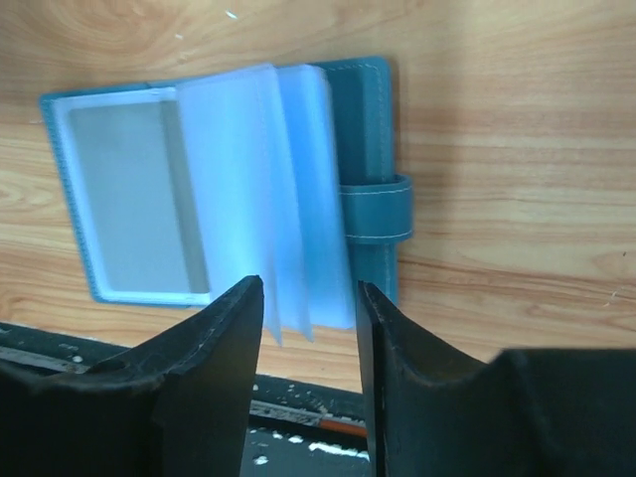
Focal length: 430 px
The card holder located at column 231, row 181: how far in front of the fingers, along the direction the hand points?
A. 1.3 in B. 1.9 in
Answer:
A.
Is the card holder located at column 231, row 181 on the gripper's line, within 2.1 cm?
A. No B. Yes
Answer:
A.
